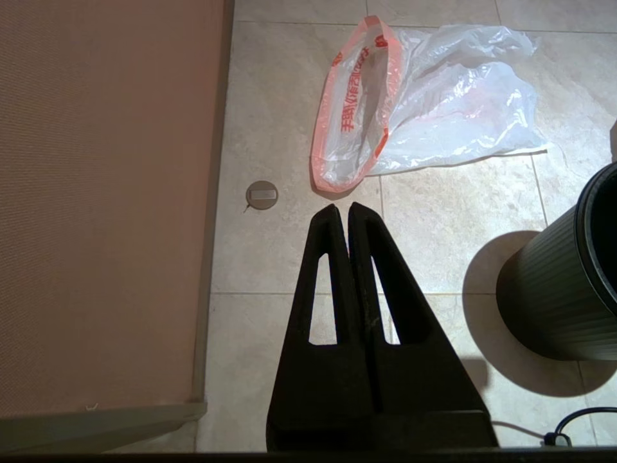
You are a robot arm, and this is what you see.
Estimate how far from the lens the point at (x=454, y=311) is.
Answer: 71.5 cm
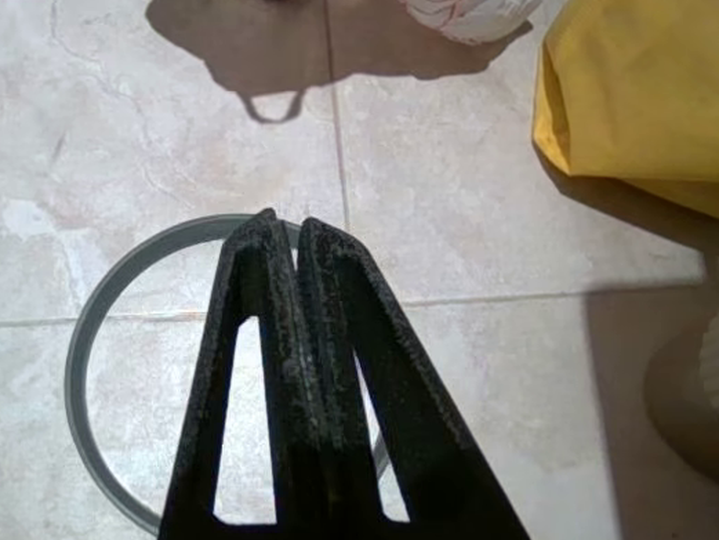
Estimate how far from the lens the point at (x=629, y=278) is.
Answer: 73.7 cm
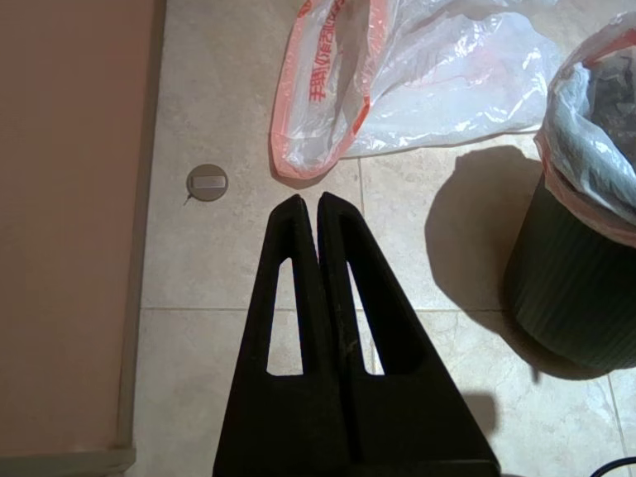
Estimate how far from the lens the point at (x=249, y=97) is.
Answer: 83.2 cm
